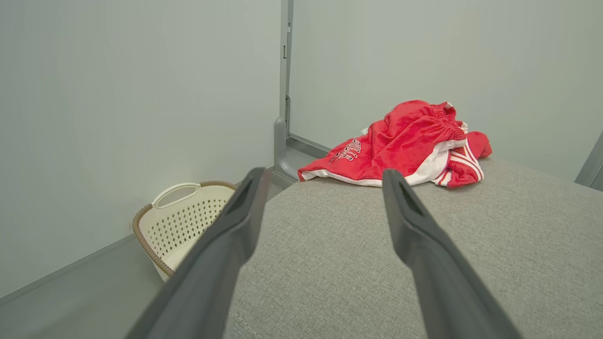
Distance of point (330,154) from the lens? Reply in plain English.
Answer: That's 45.5 cm.
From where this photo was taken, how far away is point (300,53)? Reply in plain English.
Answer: Point (300,53) sits about 104.7 cm away.
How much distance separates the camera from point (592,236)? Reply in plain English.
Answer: Roughly 29.9 cm.
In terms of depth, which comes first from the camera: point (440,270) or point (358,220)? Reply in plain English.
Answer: point (440,270)
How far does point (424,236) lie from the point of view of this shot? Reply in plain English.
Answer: About 7.5 cm.
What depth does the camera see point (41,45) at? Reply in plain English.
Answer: Maybe 43.2 cm.
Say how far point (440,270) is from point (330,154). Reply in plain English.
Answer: About 39.2 cm.
